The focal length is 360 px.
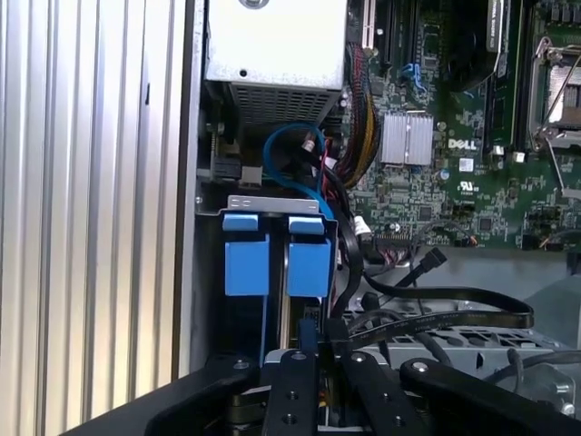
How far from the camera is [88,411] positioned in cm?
32.1

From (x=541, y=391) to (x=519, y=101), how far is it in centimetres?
23.4

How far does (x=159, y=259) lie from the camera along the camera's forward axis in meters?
0.32

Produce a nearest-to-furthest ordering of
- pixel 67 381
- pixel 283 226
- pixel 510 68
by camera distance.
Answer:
1. pixel 283 226
2. pixel 510 68
3. pixel 67 381

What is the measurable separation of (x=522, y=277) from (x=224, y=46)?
1.108 feet

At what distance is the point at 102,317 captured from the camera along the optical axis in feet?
1.05

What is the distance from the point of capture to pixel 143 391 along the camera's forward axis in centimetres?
32.5

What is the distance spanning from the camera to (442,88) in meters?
0.31

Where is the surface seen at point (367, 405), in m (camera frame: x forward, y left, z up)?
(0.087, -0.019, -0.045)

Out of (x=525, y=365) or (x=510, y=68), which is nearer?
(x=525, y=365)

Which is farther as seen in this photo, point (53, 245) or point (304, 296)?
point (53, 245)

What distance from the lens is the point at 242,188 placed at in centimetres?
22.3

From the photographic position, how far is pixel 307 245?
17.3 cm

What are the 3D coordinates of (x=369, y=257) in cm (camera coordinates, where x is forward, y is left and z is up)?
(31.5, -6.8, -3.1)

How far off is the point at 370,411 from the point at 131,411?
0.189 feet

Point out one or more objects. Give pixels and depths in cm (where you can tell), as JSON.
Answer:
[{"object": "seated disk", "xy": [310, 262], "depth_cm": 17.5}, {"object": "black wire", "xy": [438, 317]}]

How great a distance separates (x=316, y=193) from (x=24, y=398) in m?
0.32

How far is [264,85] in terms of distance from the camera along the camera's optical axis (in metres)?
0.16
